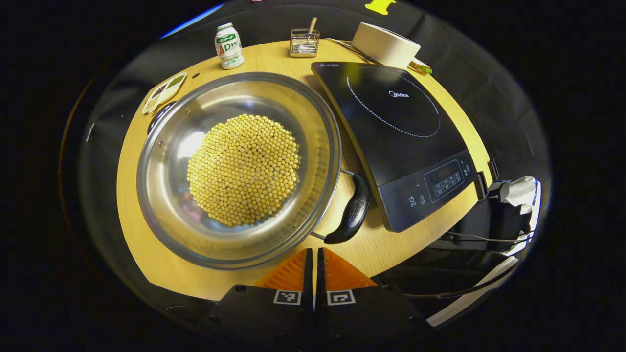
Operator: The induction cooktop seen at [398, 131] or the point at [289, 67], farther from camera?
Robot: the point at [289, 67]
Operator: Relative to the camera, is the point at [247, 237] nearer than the point at [437, 213]? Return a boolean.
Robot: true
Operator: Looking at this photo, what's the depth of the point at [360, 231]?
Robot: around 20.0 centimeters
Operator: Compute the depth of the point at [440, 164] in camera coordinates.
Robot: around 18.6 centimeters
Operator: Which is closer to where the photo was taken from, the point at [397, 207] or the point at [277, 285]?
Robot: the point at [277, 285]
Operator: Tell me how far it is between the point at [247, 237] and the induction cooktop seen at [398, 131].
Robot: around 25.7 centimeters
Operator: distance from the point at [397, 207] to the point at [360, 231]?
Robot: around 6.7 centimeters
